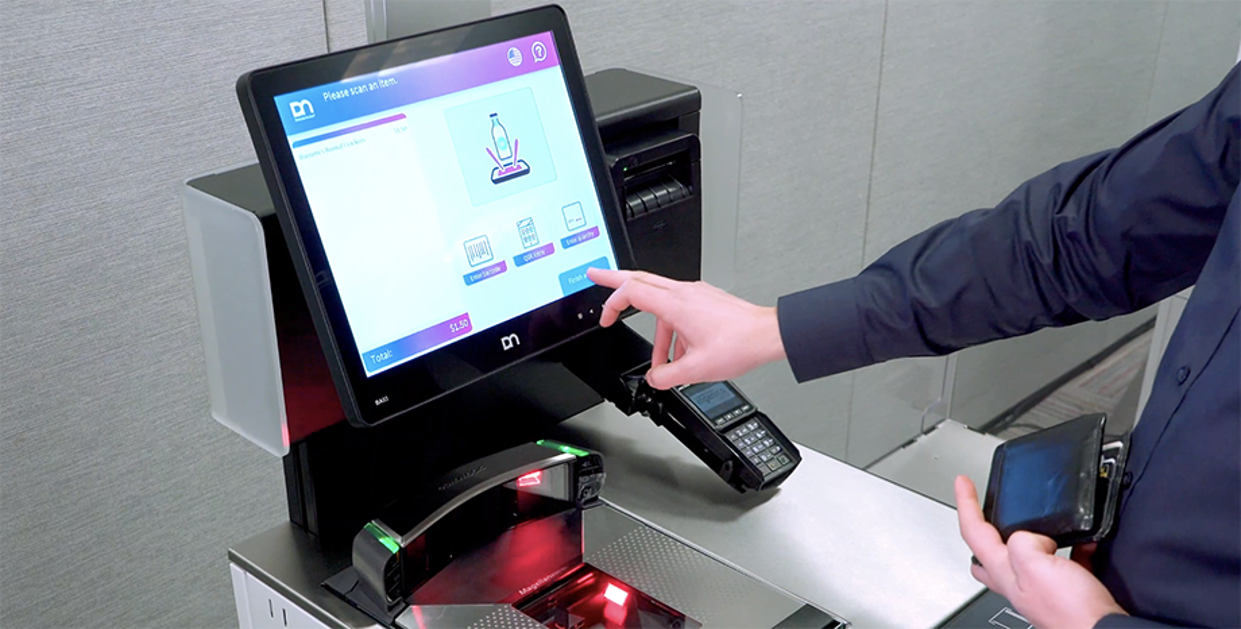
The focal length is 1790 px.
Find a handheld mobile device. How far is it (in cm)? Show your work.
Position in the image: (1058, 482)
Edges: (984, 512), (1127, 454)
Apparent span = √((1127 - 984)² + (512 - 454)²) = 154 px
Actual span ≈ 12.9 cm
Depth = focal length × actual span / apparent span = 1790 × 12.9 / 154 = 149.9 cm
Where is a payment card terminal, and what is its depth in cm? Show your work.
Position in the image: (719, 429)
Edges: (625, 375), (791, 471)
Apparent span = √((791 - 625)² + (471 - 375)²) = 192 px
Actual span ≈ 19.5 cm
Depth = focal length × actual span / apparent span = 1790 × 19.5 / 192 = 181.8 cm
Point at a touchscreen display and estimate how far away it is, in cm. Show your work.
Position in the image: (448, 195)
Edges: (345, 313), (559, 60)
Apparent span = √((559 - 345)² + (313 - 60)²) = 331 px
Actual span ≈ 29.6 cm
Depth = focal length × actual span / apparent span = 1790 × 29.6 / 331 = 160.1 cm
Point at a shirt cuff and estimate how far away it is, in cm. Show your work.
Position in the image: (823, 331)
Edges: (819, 286), (827, 374)
Apparent span = √((827 - 819)² + (374 - 286)²) = 88 px
Actual span ≈ 8.6 cm
Depth = focal length × actual span / apparent span = 1790 × 8.6 / 88 = 174.9 cm
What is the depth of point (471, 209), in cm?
160.7
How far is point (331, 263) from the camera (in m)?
1.525
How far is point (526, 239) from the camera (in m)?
1.650
